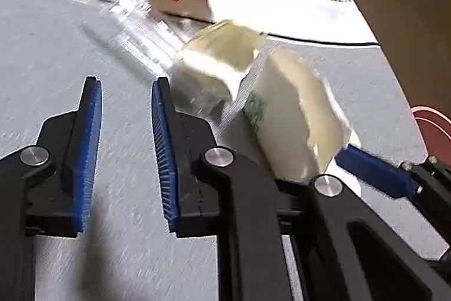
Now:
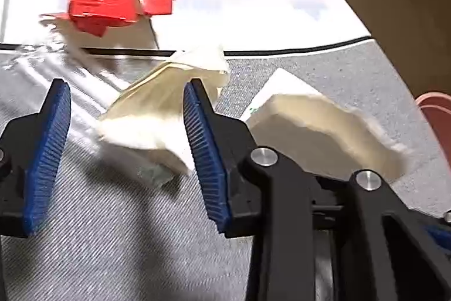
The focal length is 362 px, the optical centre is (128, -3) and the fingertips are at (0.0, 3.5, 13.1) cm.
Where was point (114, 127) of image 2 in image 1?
[189, 55]
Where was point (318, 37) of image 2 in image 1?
[334, 35]
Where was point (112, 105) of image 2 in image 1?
[181, 49]
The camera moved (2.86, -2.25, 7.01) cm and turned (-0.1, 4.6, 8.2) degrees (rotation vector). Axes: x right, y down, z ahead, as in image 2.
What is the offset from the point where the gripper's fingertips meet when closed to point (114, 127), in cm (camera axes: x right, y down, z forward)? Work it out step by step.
Same point in image 1: (189, 55)
Lens distortion: small
Corrected for the turn = (189, 55) rotated by (0.1, -4.6, -8.2) degrees = (167, 47)
Parallax in y = 47 - 127 = -80 px
Pixels from centre = 47 - (-3) = 50 px
Depth = (focal length * move down - pixels from centre * move ahead) / parallax = (362 * (-2.25) - 50 * 7.01) / (-80) = (-814.5 - 350.5) / (-80) = -1165 / (-80) = 14.6 cm
Right of the camera: about -0.6 cm
Down from the camera: about 5.5 cm
Offset = (right, down, depth) - fingertips = (-0.6, 5.5, 14.6) - (0.0, 3.5, 13.1) = (-0.6, 2.0, 1.5) cm
If I closed now, would that point be between the fingertips? no
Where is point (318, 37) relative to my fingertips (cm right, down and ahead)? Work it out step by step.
Same point in image 1: (334, 35)
Lens distortion: too large to triangulate
Depth: about 26.2 cm
Right of the camera: about 15.3 cm
Down from the camera: about 3.2 cm
Offset = (right, down, depth) - fingertips = (15.3, 3.2, 26.2) - (0.0, 3.5, 13.1) = (15.3, -0.3, 13.1) cm
If I closed now, would that point be between the fingertips? no
